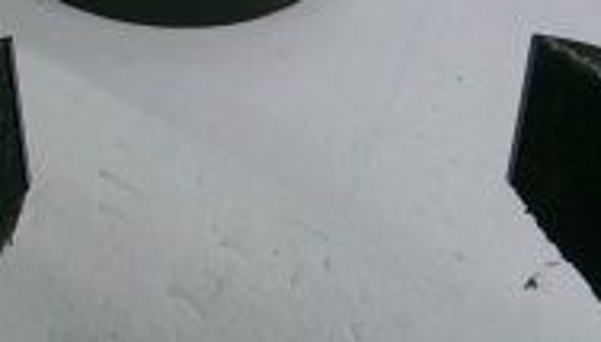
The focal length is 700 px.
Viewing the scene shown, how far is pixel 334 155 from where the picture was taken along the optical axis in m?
0.21

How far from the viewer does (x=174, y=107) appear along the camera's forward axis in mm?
205

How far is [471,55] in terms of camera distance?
0.24m

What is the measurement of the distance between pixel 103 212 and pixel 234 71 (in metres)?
0.06

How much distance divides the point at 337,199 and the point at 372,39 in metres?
0.07

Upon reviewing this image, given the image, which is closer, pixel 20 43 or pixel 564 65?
pixel 564 65

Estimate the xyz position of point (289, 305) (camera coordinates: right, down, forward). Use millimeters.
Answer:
(-4, 33, 179)

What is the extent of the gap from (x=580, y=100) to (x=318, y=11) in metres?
0.15

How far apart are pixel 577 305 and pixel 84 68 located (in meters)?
0.15

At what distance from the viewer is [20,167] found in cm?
10.8

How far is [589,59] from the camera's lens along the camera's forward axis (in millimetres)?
100

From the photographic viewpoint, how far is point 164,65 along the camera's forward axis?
0.696 ft

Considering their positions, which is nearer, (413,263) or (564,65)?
(564,65)

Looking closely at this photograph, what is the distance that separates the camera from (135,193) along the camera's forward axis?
0.19 meters

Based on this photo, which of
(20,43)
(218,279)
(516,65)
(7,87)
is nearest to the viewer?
(7,87)

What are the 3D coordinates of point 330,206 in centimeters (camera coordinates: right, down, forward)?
(0.8, 0.9, 19.8)

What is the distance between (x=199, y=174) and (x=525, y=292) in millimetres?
93

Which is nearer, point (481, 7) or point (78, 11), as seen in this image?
point (78, 11)

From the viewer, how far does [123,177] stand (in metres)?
0.19

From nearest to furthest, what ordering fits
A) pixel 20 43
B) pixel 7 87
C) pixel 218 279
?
1. pixel 7 87
2. pixel 218 279
3. pixel 20 43

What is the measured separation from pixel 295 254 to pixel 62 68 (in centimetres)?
9.0

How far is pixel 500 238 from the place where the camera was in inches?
8.07

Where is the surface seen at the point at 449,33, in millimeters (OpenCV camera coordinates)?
(51, -48, 248)
